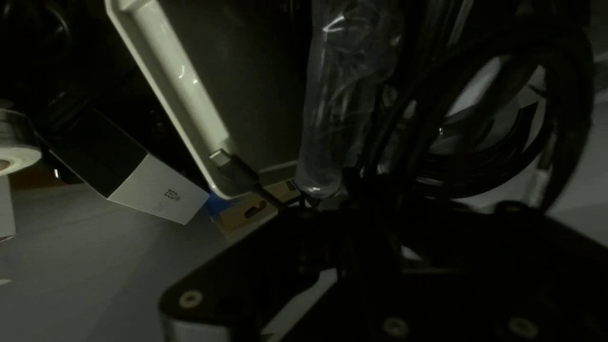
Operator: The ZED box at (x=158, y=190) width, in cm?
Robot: 4.5 cm
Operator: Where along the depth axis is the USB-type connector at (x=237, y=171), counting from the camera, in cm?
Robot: 16.7 cm
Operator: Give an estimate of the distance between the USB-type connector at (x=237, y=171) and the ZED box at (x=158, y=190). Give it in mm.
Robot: 167 mm
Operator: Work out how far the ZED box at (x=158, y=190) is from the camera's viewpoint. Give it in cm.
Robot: 30.3 cm
